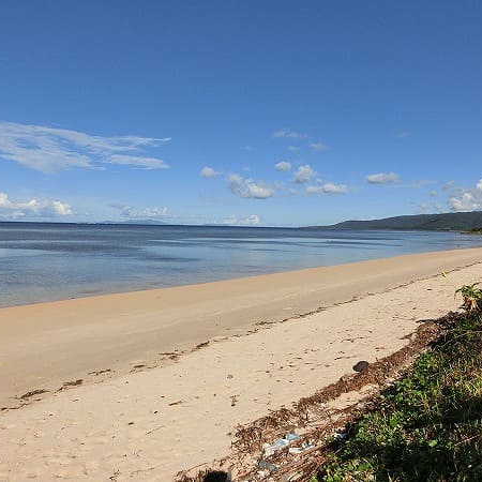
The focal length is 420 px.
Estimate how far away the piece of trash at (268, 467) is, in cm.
379.6
